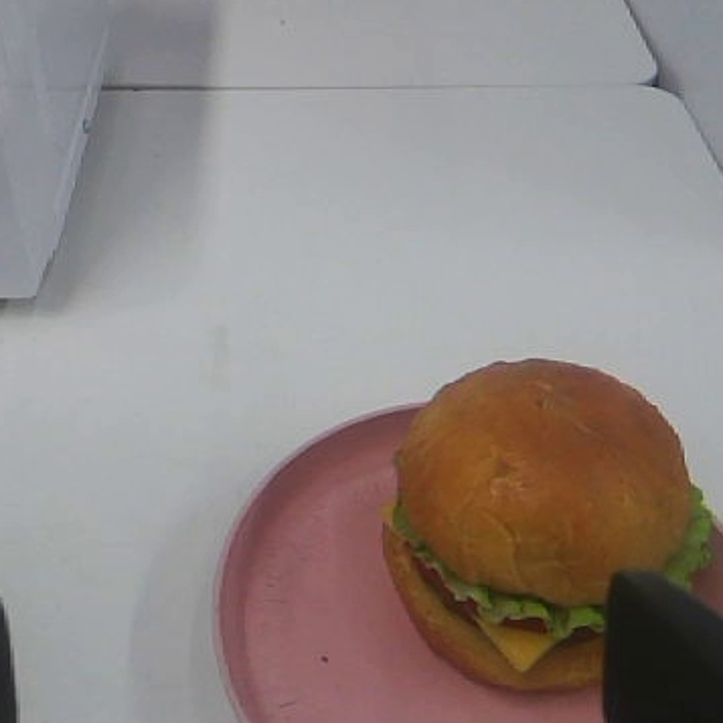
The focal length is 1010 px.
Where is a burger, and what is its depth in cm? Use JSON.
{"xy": [545, 485], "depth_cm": 33.3}
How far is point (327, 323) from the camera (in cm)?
53.3
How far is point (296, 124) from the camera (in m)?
0.66
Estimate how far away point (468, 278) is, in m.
0.56
